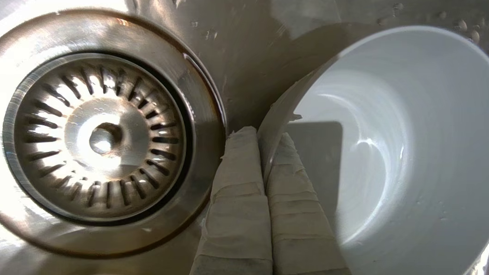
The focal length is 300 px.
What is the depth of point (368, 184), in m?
0.173
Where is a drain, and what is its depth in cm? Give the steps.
Location: (96, 137)
Endpoints: (69, 216), (119, 58)
Span in pixels = sqrt((119 - 69)**2 + (216 - 58)**2) = 166 px
Real span ~ 8.0 cm
Distance = focal length * real span / span in pixels = 300 * 8.0 / 166 = 14.5 cm
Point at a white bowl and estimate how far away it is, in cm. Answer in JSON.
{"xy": [405, 126], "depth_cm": 16.6}
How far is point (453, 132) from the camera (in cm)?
15.2
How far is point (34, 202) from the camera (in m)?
0.140
